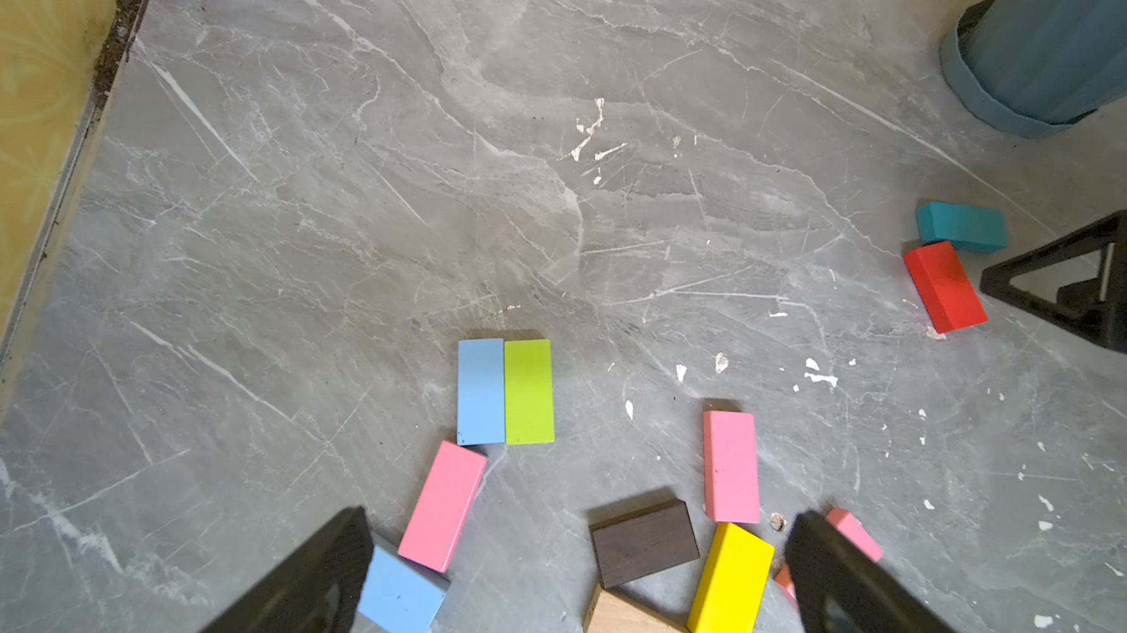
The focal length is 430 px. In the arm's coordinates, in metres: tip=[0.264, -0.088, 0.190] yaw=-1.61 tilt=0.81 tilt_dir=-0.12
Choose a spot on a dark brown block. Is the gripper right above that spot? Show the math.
Dark brown block: pixel (644, 541)
Going straight down, the gripper lands at: (544, 480)
Error right in the image ≈ 0.058 m
Error up in the image ≈ -0.032 m
Image right, in the arm's axes = (cos(yaw), sin(yaw)) = (cos(-1.61), sin(-1.61)) = (-0.039, -0.999)
Image up, in the arm's axes = (-sin(yaw), cos(yaw)) = (0.999, -0.039)
Move = error right × image right + error up × image up = 0.058 × (-0.039, -0.999) + (-0.032) × (0.999, -0.039) = (-0.034, -0.057) m
New position = tip + move = (0.264, -0.088) + (-0.034, -0.057) = (0.230, -0.145) m
Distance to move = √((-0.034)² + (-0.057)²) = 0.066 m
Lined up (within 0.02 m)? 0.066 ≥ 0.02, so no
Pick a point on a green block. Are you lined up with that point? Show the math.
Green block: pixel (529, 390)
Going straight down, the gripper lands at: (544, 480)
Error right in the image ≈ -0.011 m
Error up in the image ≈ 0.050 m
Image right, in the arm's axes = (cos(yaw), sin(yaw)) = (cos(-1.61), sin(-1.61)) = (-0.039, -0.999)
Image up, in the arm's axes = (-sin(yaw), cos(yaw)) = (0.999, -0.039)
Move = error right × image right + error up × image up = -0.011 × (-0.039, -0.999) + 0.050 × (0.999, -0.039) = (0.050, 0.009) m
New position = tip + move = (0.264, -0.088) + (0.050, 0.009) = (0.314, -0.079) m
Distance to move = √(0.050² + 0.009²) = 0.051 m
Lined up (within 0.02 m)? 0.051 ≥ 0.02, so no
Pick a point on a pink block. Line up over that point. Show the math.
Pink block: pixel (444, 505)
Going straight down, the gripper lands at: (544, 480)
Error right in the image ≈ -0.058 m
Error up in the image ≈ -0.012 m
Image right, in the arm's axes = (cos(yaw), sin(yaw)) = (cos(-1.61), sin(-1.61)) = (-0.039, -0.999)
Image up, in the arm's axes = (-sin(yaw), cos(yaw)) = (0.999, -0.039)
Move = error right × image right + error up × image up = -0.058 × (-0.039, -0.999) + (-0.012) × (0.999, -0.039) = (-0.010, 0.058) m
New position = tip + move = (0.264, -0.088) + (-0.010, 0.058) = (0.254, -0.030) m
Distance to move = √((-0.010)² + 0.058²) = 0.059 m
Lined up to begin with (within 0.02 m)? 0.059 ≥ 0.02, so no
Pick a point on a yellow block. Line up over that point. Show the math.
Yellow block: pixel (732, 590)
Going straight down, the gripper lands at: (544, 480)
Error right in the image ≈ 0.108 m
Error up in the image ≈ -0.056 m
Image right, in the arm's axes = (cos(yaw), sin(yaw)) = (cos(-1.61), sin(-1.61)) = (-0.039, -0.999)
Image up, in the arm's axes = (-sin(yaw), cos(yaw)) = (0.999, -0.039)
Move = error right × image right + error up × image up = 0.108 × (-0.039, -0.999) + (-0.056) × (0.999, -0.039) = (-0.060, -0.106) m
New position = tip + move = (0.264, -0.088) + (-0.060, -0.106) = (0.204, -0.194) m
Distance to move = √((-0.060)² + (-0.106)²) = 0.122 m
Lined up to begin with (within 0.02 m)? 0.122 ≥ 0.02, so no
